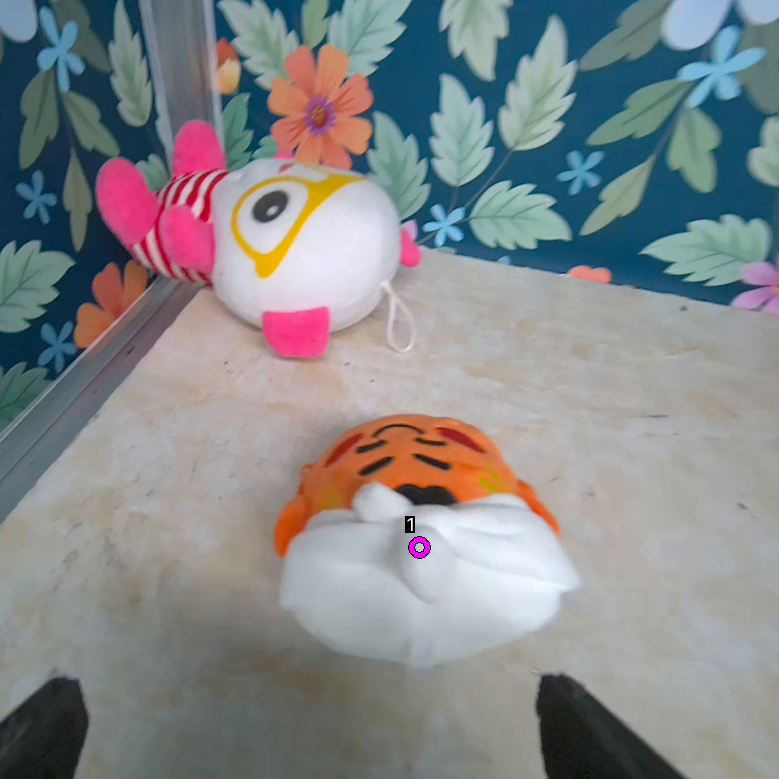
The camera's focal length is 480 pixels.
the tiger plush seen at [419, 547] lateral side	Right
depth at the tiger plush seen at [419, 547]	132 millimeters
